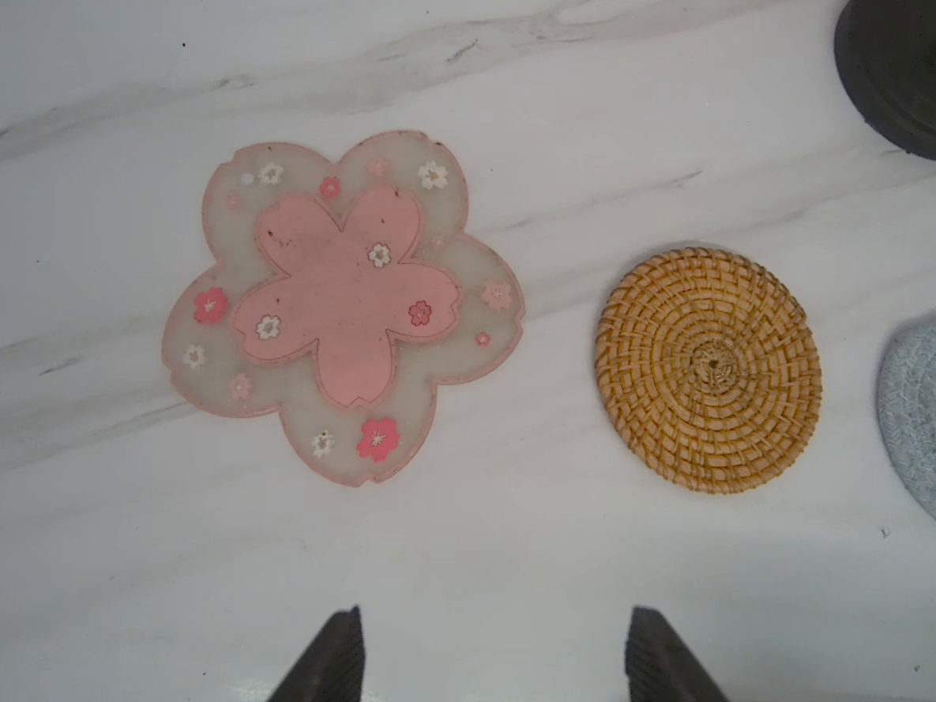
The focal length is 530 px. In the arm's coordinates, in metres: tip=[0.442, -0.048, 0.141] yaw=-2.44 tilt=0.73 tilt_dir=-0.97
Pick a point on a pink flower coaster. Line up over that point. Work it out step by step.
Pink flower coaster: pixel (350, 306)
Going straight down, the gripper lands at: (462, 561)
Offset right in the image ~ -0.052 m
Offset up in the image ~ 0.101 m
Image right, in the arm's axes = (cos(yaw), sin(yaw)) = (cos(-2.44), sin(-2.44)) = (-0.764, -0.645)
Image up, in the arm's axes = (-sin(yaw), cos(yaw)) = (0.645, -0.764)
Move = offset right * image right + offset up * image up = -0.052 * (-0.764, -0.645) + 0.101 * (0.645, -0.764) = (0.105, -0.044) m
Target = tip + move = (0.442, -0.048) + (0.105, -0.044) = (0.547, -0.092) m
Length of the move = sqrt(0.105**2 + (-0.044)**2) = 0.114 m
Lined up before the move (within 0.02 m)? 0.114 >= 0.02, so no
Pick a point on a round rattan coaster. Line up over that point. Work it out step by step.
Round rattan coaster: pixel (708, 368)
Going straight down, the gripper lands at: (462, 561)
Offset right in the image ~ 0.112 m
Offset up in the image ~ 0.077 m
Image right, in the arm's axes = (cos(yaw), sin(yaw)) = (cos(-2.44), sin(-2.44)) = (-0.764, -0.645)
Image up, in the arm's axes = (-sin(yaw), cos(yaw)) = (0.645, -0.764)
Move = offset right * image right + offset up * image up = 0.112 * (-0.764, -0.645) + 0.077 * (0.645, -0.764) = (-0.036, -0.131) m
Target = tip + move = (0.442, -0.048) + (-0.036, -0.131) = (0.406, -0.179) m
Length of the move = sqrt((-0.036)**2 + (-0.131)**2) = 0.136 m
Lined up before the move (within 0.02 m)? 0.136 >= 0.02, so no
